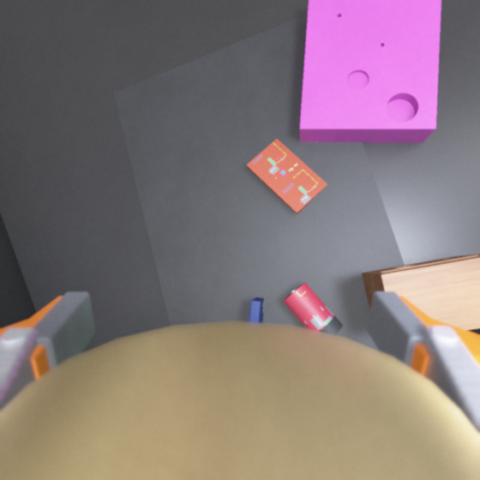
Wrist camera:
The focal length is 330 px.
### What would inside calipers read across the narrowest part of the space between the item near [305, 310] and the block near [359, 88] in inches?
6.6

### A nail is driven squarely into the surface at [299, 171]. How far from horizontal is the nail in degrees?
74

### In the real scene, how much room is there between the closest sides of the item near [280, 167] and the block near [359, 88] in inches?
0.6

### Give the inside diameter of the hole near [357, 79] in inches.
0.9

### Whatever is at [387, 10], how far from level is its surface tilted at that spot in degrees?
0

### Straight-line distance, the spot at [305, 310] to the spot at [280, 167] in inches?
6.7

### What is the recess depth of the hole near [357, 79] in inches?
0.2

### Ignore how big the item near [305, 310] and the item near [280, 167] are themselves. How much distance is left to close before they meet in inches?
3.1

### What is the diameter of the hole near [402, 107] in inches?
1.2

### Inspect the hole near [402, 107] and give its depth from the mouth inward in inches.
0.5

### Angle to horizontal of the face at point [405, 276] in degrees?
0

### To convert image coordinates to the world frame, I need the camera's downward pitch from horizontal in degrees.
78

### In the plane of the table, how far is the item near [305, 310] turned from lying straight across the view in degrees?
49

